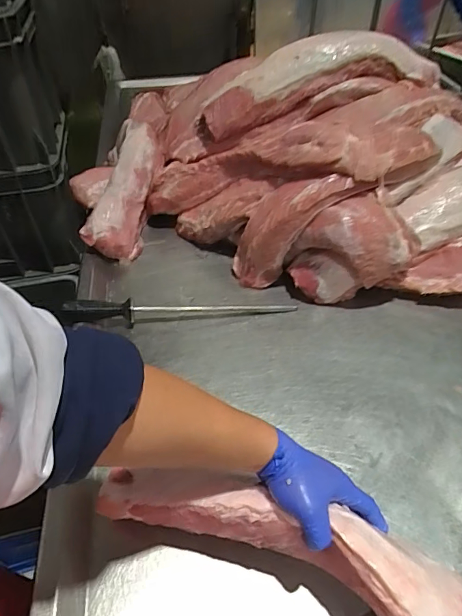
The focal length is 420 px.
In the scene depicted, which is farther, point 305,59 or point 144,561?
point 305,59

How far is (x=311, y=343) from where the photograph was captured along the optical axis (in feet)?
2.39

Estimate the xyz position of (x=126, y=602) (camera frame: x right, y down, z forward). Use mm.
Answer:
(-111, 314, 446)

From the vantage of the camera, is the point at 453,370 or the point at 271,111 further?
the point at 271,111

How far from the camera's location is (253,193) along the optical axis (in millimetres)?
841

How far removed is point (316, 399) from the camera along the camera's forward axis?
2.088 ft

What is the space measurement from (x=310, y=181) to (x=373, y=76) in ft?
1.16

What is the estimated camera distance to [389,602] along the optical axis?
14.31 inches

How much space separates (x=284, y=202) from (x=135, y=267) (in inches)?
13.29

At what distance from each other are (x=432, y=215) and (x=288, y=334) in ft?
1.16

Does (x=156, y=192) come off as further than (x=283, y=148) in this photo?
Yes

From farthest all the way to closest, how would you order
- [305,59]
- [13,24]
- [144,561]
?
1. [305,59]
2. [13,24]
3. [144,561]

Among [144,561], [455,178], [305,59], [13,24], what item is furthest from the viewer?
[305,59]

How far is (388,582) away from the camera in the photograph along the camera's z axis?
367mm

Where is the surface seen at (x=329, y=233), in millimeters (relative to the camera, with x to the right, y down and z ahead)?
(170, -129, 721)

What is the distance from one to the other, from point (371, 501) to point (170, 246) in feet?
2.14

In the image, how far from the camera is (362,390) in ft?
2.12

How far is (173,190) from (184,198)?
28 millimetres

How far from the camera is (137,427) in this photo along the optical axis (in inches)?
13.05

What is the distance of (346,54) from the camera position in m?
0.87

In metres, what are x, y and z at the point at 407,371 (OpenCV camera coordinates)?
(0.286, 0.103, 0.676)

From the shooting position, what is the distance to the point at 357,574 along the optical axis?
393 mm

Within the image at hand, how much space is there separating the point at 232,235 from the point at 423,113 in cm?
47.0
